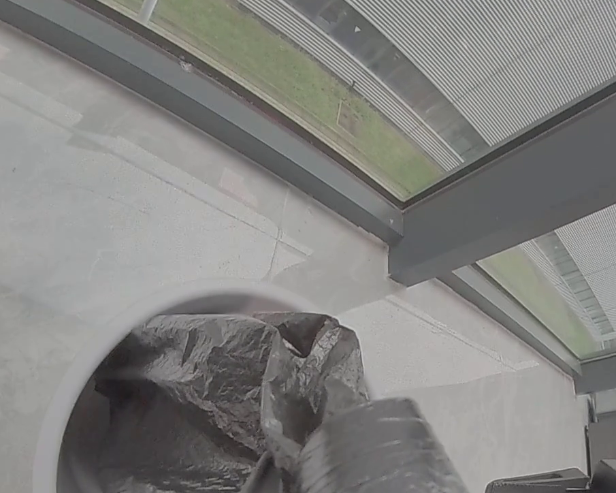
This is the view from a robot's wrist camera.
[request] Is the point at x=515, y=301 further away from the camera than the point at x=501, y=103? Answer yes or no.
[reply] yes
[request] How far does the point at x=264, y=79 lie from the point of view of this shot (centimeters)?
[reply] 56.1 cm
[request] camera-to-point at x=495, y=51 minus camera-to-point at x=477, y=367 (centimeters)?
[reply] -37.1 cm
